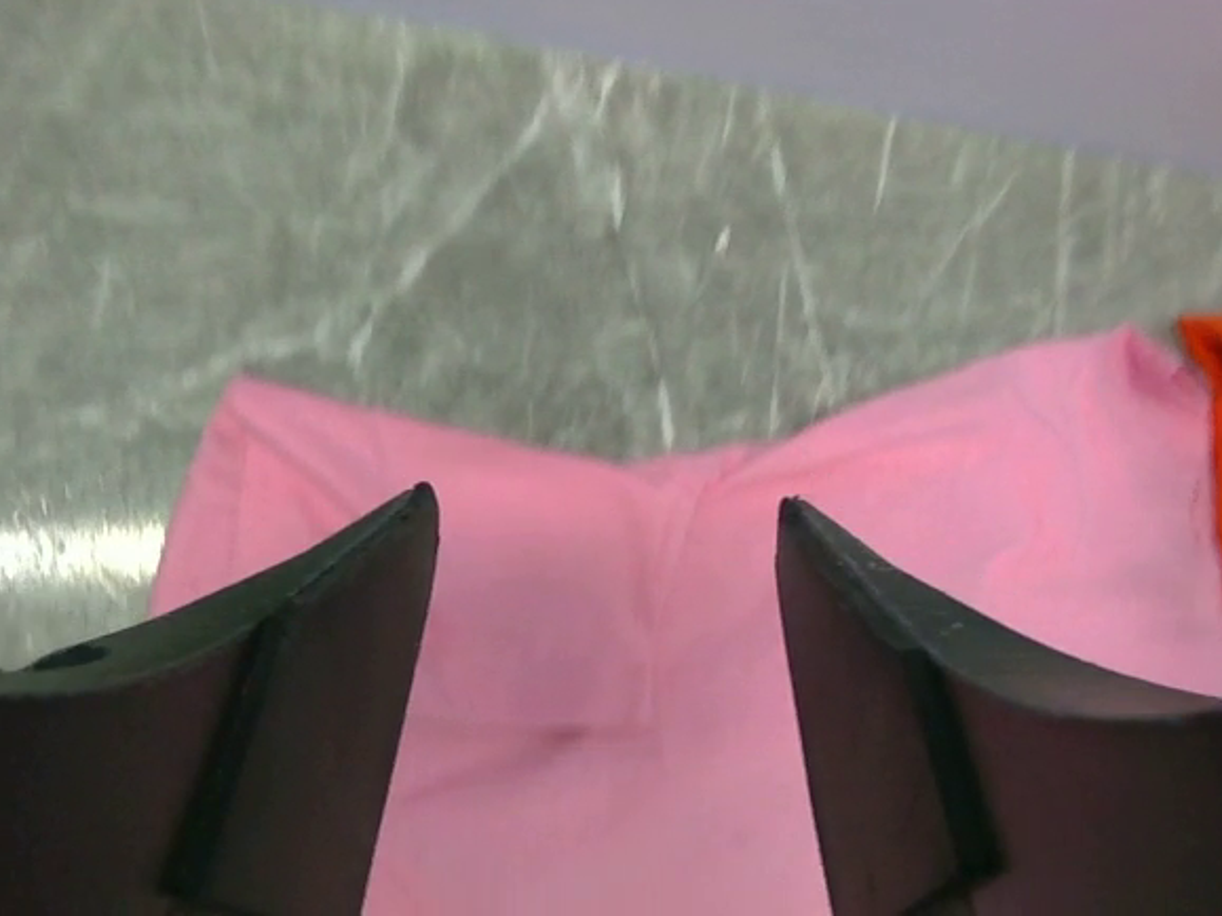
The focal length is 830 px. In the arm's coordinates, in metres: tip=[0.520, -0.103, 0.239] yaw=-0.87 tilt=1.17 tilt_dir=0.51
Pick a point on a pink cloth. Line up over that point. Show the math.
Pink cloth: pixel (602, 758)
Where the gripper would land: (412, 573)
Gap right in the picture ≈ 0.087 m
Gap up in the picture ≈ -0.076 m
Picture right, in the arm's axes = (cos(yaw), sin(yaw)) = (cos(-0.87), sin(-0.87)) = (0.645, -0.764)
Picture up, in the arm's axes = (-sin(yaw), cos(yaw)) = (0.764, 0.645)
Move = gap right × picture right + gap up × picture up = 0.087 × (0.645, -0.764) + (-0.076) × (0.764, 0.645) = (-0.002, -0.115) m
Target = tip + move = (0.520, -0.103) + (-0.002, -0.115) = (0.518, -0.218) m
Length of the move = √((-0.002)² + (-0.115)²) = 0.115 m
Lined up to begin with (within 0.02 m)? 0.115 ≥ 0.02, so no
